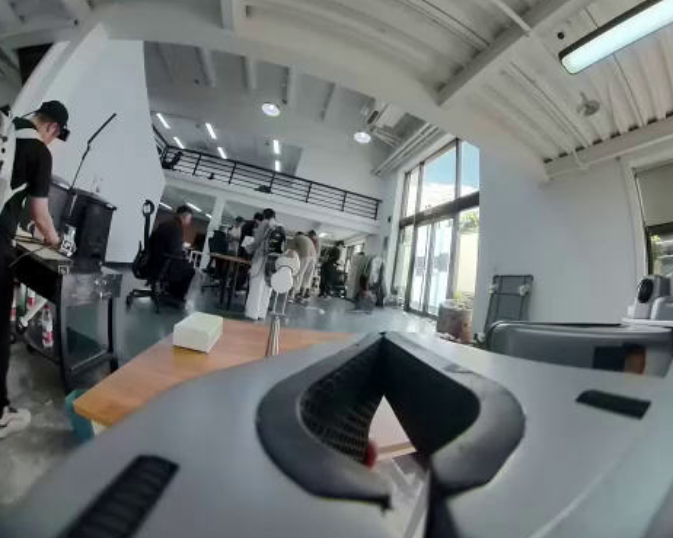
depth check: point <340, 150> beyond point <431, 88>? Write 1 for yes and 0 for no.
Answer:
1
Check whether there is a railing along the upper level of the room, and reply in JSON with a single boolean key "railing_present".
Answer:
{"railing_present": true}
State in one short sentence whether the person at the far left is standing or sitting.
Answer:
The person at the far left is standing.
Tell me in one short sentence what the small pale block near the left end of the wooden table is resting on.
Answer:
It is resting on the wooden tabletop.
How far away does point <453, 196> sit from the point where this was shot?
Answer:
Around 13.3 ft
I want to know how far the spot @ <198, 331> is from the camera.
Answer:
Around 2.5 ft
